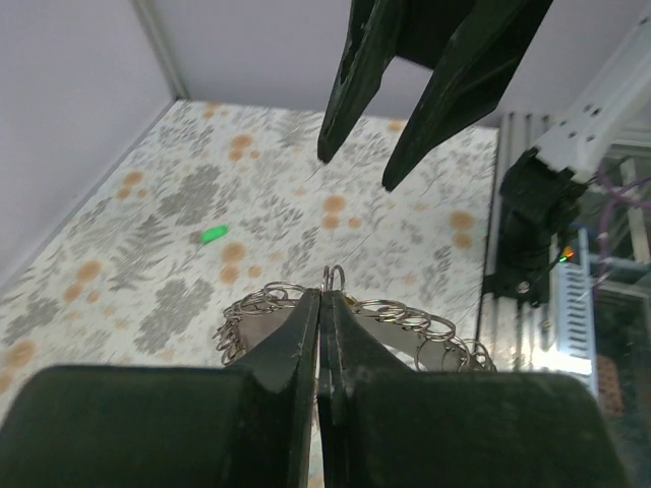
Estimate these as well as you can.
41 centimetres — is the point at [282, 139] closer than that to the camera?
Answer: No
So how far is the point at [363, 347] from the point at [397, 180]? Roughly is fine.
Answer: 8 centimetres
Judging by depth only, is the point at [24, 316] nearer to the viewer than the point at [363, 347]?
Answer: No
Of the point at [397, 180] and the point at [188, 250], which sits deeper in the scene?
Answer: The point at [188, 250]
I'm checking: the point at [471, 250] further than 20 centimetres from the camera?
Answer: Yes
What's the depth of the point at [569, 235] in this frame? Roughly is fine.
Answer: 57 centimetres
